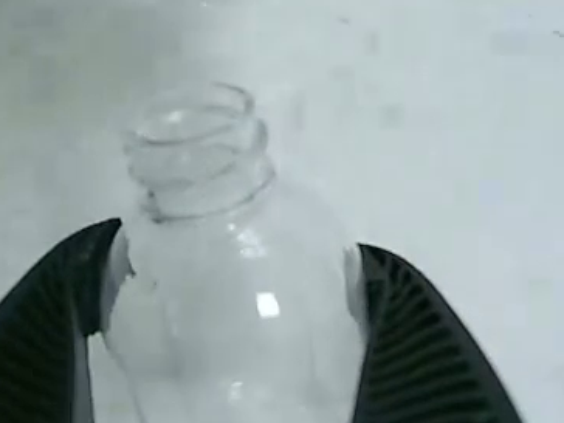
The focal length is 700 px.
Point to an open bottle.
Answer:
[200, 163]

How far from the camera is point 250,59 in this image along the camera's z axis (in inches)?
6.48

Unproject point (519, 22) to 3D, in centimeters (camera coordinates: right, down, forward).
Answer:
(5.6, -4.5, 16.7)

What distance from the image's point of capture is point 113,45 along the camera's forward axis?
0.160 m

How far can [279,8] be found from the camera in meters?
0.161

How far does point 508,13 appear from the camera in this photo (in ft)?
0.545

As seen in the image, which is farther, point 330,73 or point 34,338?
point 330,73

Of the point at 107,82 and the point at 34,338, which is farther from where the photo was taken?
the point at 107,82

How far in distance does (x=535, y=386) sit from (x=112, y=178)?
0.130 m

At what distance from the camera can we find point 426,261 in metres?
0.187

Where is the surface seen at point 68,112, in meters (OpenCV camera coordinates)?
(-0.051, -0.024, 0.164)

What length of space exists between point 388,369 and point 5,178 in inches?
4.42

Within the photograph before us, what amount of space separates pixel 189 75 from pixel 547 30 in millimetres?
86

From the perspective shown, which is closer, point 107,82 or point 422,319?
point 422,319

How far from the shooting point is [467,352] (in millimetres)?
103

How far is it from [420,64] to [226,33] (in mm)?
47

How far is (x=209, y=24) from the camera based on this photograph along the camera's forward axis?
16.1cm

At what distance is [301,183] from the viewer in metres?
0.176
